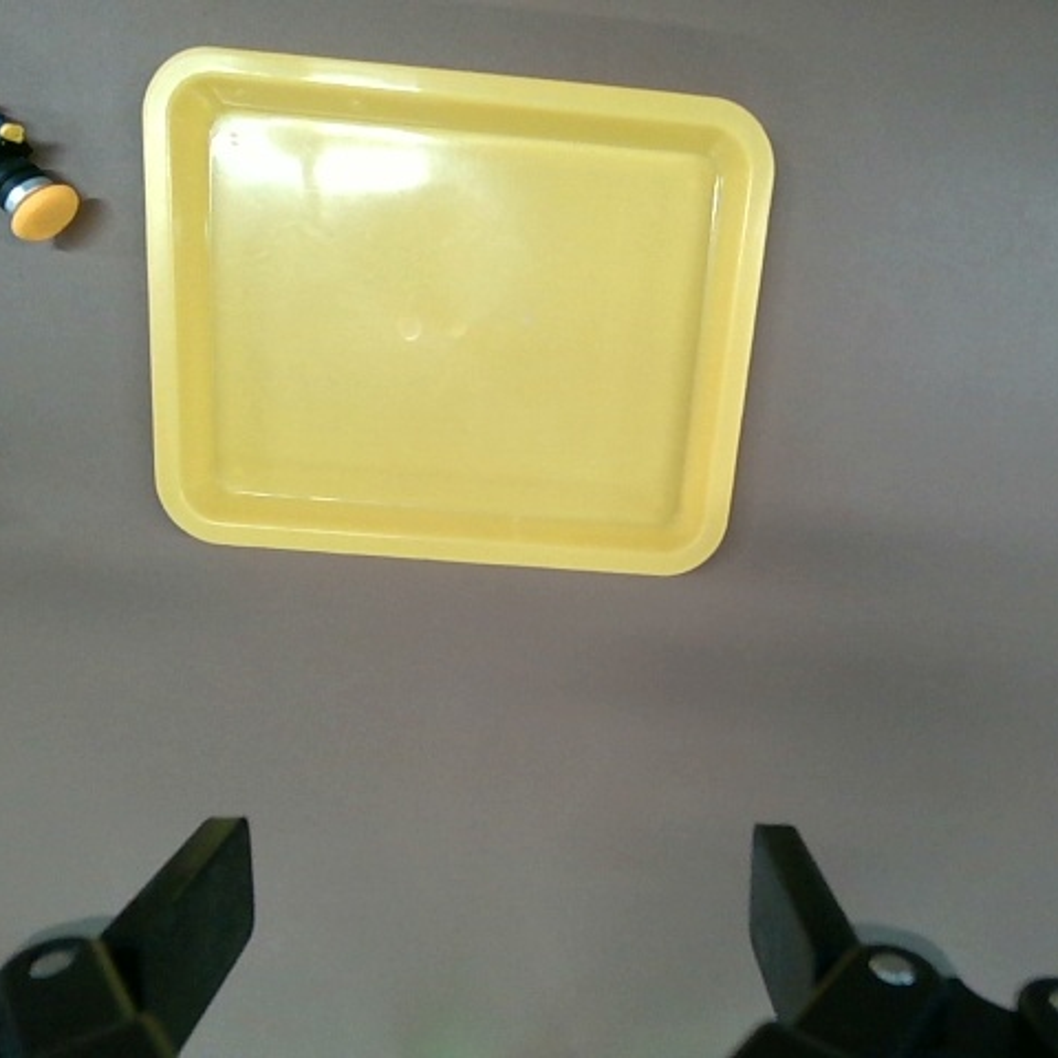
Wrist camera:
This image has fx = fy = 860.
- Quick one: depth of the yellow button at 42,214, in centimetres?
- About 45.2 cm
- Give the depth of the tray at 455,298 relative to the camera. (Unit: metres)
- About 0.494 m
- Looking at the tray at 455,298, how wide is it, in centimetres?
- About 33.2 cm
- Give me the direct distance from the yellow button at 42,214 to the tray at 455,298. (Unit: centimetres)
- About 22.2 cm
